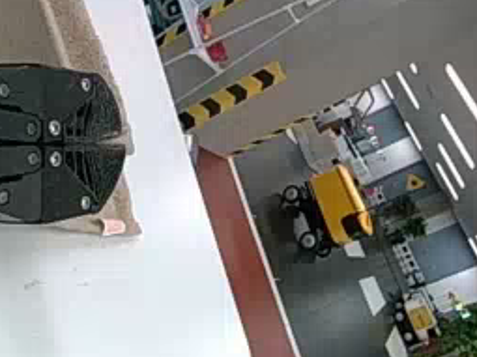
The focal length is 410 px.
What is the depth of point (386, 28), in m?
2.37
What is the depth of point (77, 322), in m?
0.32
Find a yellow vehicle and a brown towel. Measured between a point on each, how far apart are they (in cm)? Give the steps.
Yellow vehicle: at (324, 204), depth ≈ 413.3 cm
Brown towel: at (34, 14), depth ≈ 33.7 cm
Offset in the image plane ≈ 110.8 cm
Depth offset = 413.3 - 33.7 = 379.6 cm
Total distance = sqrt(offset in the image plane^2 + depth offset^2) = sqrt(110.8^2 + 379.6^2) = 395.4 cm
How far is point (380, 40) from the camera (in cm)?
245.8
